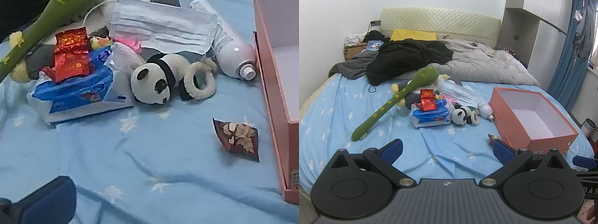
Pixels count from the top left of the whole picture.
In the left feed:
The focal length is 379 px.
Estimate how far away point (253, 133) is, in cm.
45.9
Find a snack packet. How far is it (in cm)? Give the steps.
Pixel: (237, 139)
Edges: (218, 138), (258, 143)
Size in pixels = sqrt((258 - 218)**2 + (143 - 138)**2) = 40 px
Real size ~ 5.0 cm
Depth = focal length * real size / size in pixels = 379 * 5.0 / 40 = 47.4 cm
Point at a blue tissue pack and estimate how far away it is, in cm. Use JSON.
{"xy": [77, 92], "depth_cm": 52.1}
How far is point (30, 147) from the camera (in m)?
0.514
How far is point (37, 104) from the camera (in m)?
0.541
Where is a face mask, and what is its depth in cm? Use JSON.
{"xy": [163, 24], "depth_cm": 61.4}
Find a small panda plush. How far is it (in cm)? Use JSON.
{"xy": [155, 78], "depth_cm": 53.3}
